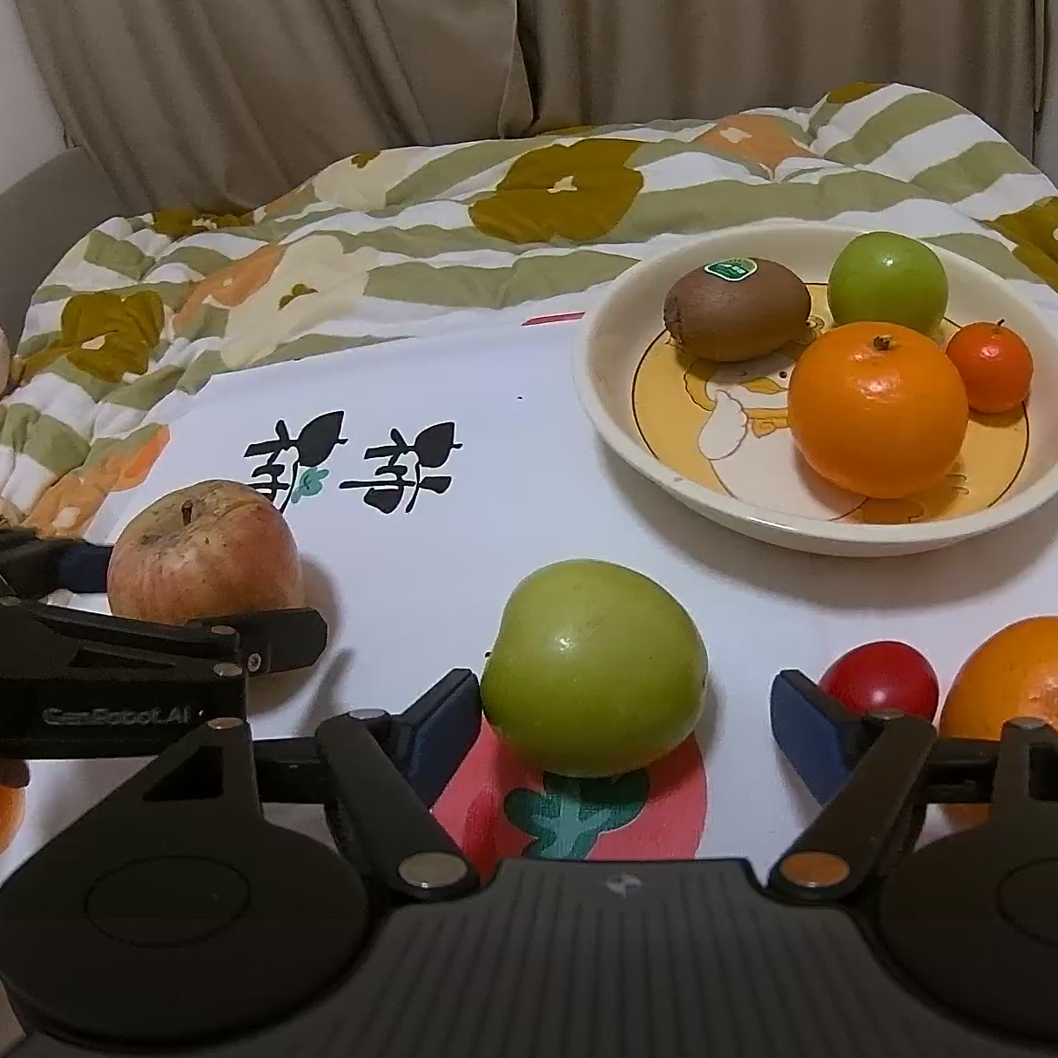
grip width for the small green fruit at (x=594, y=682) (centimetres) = 5
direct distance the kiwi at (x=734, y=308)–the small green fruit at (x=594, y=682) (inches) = 6
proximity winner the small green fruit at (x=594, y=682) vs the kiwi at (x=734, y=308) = small green fruit
